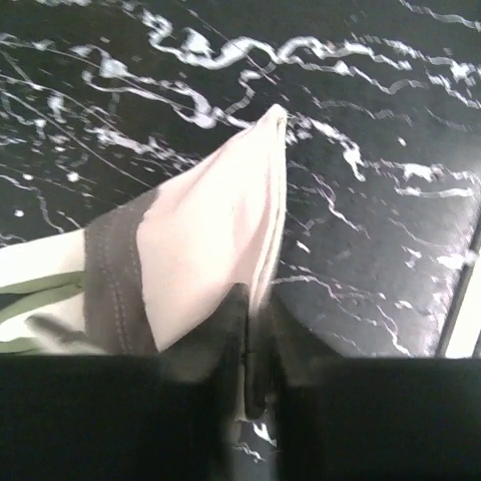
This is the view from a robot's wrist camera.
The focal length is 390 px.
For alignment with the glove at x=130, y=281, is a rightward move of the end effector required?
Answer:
nope
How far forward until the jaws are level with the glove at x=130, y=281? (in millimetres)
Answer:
approximately 58mm
